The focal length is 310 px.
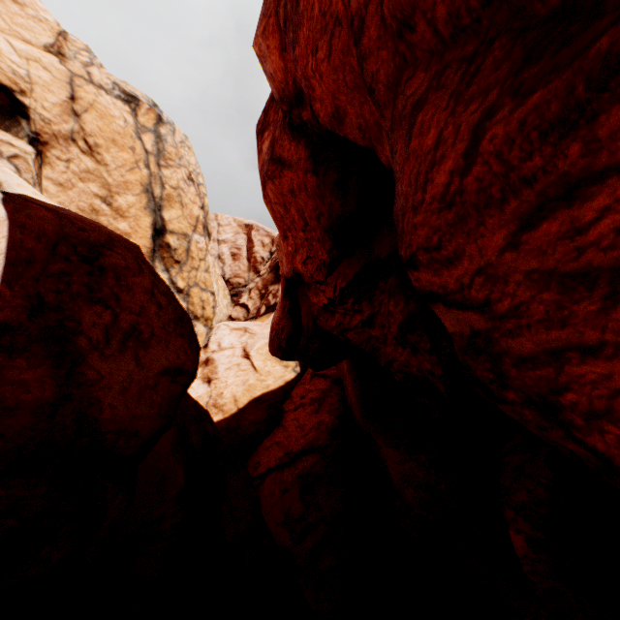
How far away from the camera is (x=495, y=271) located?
2.22 metres

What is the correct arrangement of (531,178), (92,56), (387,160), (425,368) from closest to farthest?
(531,178)
(387,160)
(425,368)
(92,56)

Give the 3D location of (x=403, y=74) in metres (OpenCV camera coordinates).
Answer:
(0.75, -1.90, 2.50)

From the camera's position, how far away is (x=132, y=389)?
4.24 m

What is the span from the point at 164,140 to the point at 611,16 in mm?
23361

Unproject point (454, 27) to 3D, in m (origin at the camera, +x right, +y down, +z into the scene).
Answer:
(0.94, -1.83, 2.01)

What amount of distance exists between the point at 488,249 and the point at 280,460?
1658 centimetres

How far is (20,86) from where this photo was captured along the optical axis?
492 inches

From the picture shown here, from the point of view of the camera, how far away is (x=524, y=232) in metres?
1.94

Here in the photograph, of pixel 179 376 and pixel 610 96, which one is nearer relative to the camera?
pixel 610 96

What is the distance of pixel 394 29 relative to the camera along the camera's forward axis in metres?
2.31

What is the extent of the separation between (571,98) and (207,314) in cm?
2247

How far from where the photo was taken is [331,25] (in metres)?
2.88

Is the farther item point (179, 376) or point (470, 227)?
point (179, 376)

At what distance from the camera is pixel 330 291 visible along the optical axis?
8.10 metres

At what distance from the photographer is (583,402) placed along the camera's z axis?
181 cm

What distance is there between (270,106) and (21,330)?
5.18 meters

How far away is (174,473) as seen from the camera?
19.4ft

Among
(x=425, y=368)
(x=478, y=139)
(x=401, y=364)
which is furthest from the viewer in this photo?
(x=401, y=364)

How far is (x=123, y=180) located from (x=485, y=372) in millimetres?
19989

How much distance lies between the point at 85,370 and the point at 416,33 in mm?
4774

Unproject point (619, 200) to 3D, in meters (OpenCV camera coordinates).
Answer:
(1.51, -0.54, 1.51)

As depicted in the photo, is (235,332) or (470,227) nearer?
(470,227)
